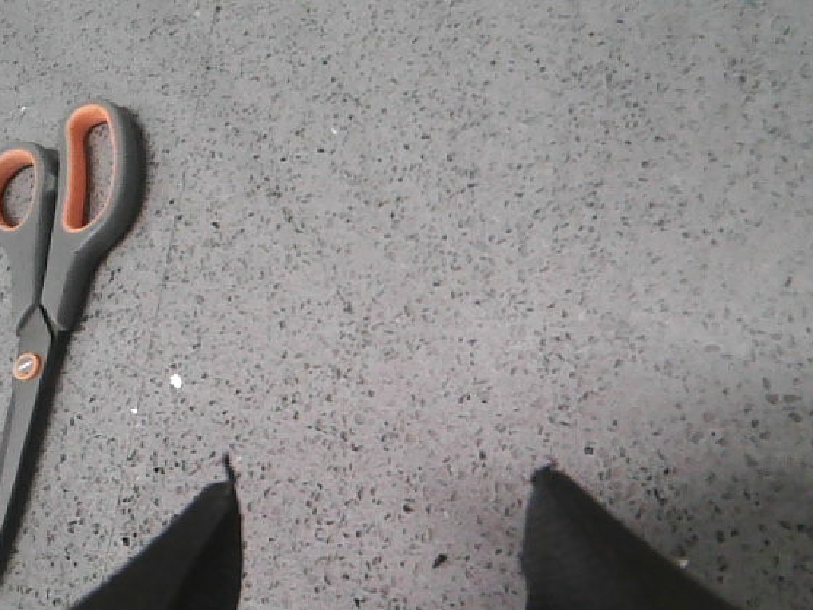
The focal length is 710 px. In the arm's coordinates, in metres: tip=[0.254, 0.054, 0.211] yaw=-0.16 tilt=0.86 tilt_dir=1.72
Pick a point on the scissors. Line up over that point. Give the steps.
Scissors: at (54, 247)
Spot straight below the gripper: (511, 585)
Offset right in the image ≈ -0.164 m
Offset up in the image ≈ 0.137 m
Image right, in the arm's axes = (cos(yaw), sin(yaw)) = (cos(-0.16), sin(-0.16)) = (0.987, -0.159)
Image up, in the arm's axes = (-sin(yaw), cos(yaw)) = (0.159, 0.987)
Move = offset right × image right + offset up × image up = -0.164 × (0.987, -0.159) + 0.137 × (0.159, 0.987) = (-0.140, 0.161) m
New position = tip + move = (0.254, 0.054) + (-0.140, 0.161) = (0.114, 0.215) m
Length of the move = √((-0.140)² + 0.161²) = 0.213 m
Already lined up (within 0.02 m)? 0.213 ≥ 0.02, so no
